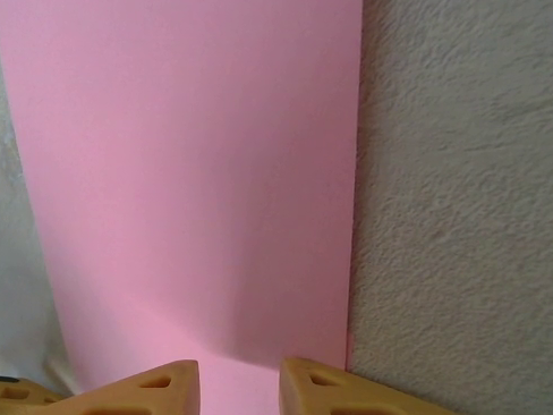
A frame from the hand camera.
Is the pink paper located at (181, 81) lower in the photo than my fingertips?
No
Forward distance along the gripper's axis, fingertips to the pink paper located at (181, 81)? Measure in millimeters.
15 mm
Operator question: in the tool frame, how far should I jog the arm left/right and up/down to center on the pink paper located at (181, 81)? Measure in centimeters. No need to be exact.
Left: 1 cm, up: 6 cm
